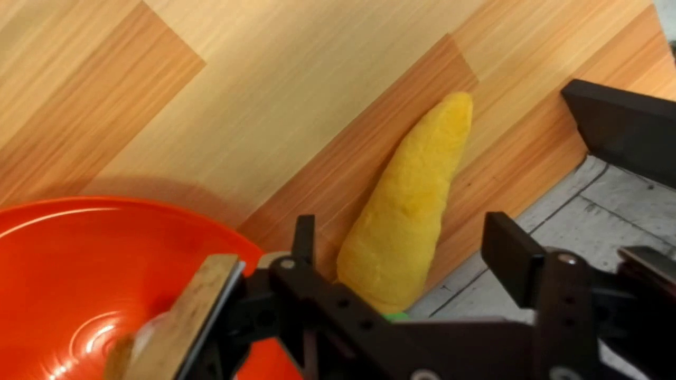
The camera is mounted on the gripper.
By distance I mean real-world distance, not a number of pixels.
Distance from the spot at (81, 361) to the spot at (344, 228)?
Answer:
~6 in.
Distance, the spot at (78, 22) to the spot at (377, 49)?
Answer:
~4 in.
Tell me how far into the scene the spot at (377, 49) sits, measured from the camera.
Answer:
~7 in.
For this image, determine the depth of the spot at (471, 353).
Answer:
~3 in.
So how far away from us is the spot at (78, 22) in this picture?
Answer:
~6 in.
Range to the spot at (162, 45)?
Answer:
~6 in.
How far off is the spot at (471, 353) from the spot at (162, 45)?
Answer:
~6 in.
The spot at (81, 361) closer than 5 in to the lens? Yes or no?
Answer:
No.
